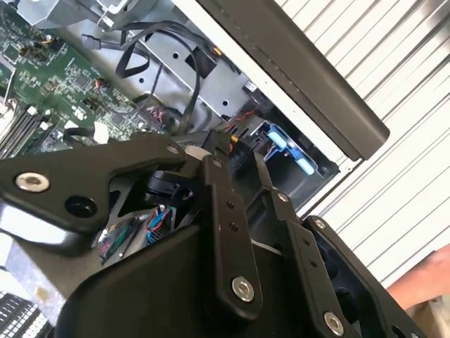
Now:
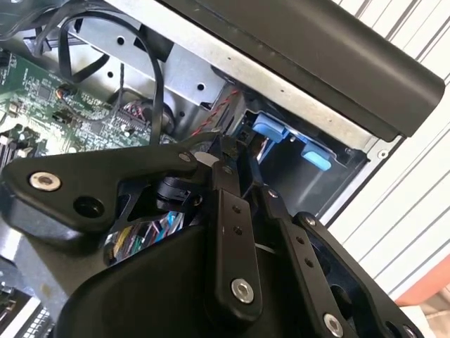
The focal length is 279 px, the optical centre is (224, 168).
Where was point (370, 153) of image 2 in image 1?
[341, 166]
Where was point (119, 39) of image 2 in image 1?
[174, 54]
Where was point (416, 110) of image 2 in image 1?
[372, 143]
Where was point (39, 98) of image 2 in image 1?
[74, 83]
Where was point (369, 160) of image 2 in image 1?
[339, 171]
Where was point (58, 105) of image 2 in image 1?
[89, 93]
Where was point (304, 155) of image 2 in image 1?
[297, 161]
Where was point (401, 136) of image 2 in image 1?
[361, 159]
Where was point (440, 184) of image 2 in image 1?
[381, 228]
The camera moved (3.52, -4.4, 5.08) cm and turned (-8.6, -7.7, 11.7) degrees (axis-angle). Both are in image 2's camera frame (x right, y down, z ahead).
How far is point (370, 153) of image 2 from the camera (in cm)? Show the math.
Match in image 1: (341, 166)
Lens distortion: small
Without the rotation = (341, 166) rotated by (8.6, 7.7, -11.7) degrees = (383, 92)
Shift in y = 92 - 153 = -61 px
Pixels from centre = 92 - 168 = -76 px
Depth = (focal length × move down - pixels from centre × move ahead) / shift = (279 × (-4.4) - (-76) × 5.08) / (-61) = (-1227.6 - (-386.08)) / (-61) = -841.52 / (-61) = 13.8 cm
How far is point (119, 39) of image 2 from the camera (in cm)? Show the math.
Match in image 1: (174, 54)
Lens distortion: small
Without the rotation = (174, 54) rotated by (8.6, 7.7, -11.7) degrees = (182, 15)
Shift in x = 182 - 119 = 63 px
Pixels from centre = 182 - 224 = -42 px
Depth = (focal length × move right - pixels from centre × move ahead) / shift = (279 × 3.52 - (-42) × 5.08) / 63 = (982.08 - (-213.36)) / 63 = 1195.44 / 63 = 19.0 cm
